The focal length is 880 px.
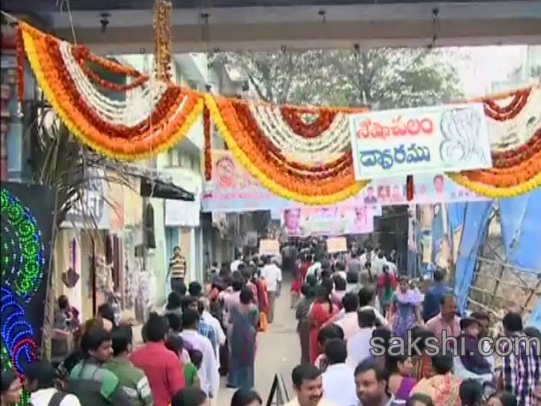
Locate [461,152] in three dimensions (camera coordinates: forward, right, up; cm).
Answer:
(602, 130, 34)

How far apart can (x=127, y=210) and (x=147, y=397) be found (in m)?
11.3

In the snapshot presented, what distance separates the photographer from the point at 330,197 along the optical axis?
6.20 metres

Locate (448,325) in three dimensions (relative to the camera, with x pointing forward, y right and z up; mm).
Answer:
(7379, 1482, -1019)

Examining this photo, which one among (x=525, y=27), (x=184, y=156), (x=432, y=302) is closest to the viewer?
(x=525, y=27)

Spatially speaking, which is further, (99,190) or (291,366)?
(291,366)

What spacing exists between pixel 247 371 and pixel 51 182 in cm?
410

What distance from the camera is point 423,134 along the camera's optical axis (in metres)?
5.98

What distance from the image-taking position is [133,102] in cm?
551

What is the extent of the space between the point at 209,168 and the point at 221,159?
5331mm

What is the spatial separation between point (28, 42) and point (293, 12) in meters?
2.98

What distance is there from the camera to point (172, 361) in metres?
5.77

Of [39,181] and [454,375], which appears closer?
[454,375]

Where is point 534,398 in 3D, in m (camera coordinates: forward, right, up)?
(5.52, 1.65, -1.22)

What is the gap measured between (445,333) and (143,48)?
351cm

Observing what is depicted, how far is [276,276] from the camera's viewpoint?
17.6 m

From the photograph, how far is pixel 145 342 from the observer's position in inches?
234

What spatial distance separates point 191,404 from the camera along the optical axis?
439cm

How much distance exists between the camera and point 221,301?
1119 cm

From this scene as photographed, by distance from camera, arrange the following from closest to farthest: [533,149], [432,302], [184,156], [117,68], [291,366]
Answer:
[117,68]
[533,149]
[432,302]
[291,366]
[184,156]

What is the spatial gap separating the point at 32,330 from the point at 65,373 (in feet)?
3.33

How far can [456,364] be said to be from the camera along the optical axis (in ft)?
20.2

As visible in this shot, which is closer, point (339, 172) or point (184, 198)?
point (339, 172)
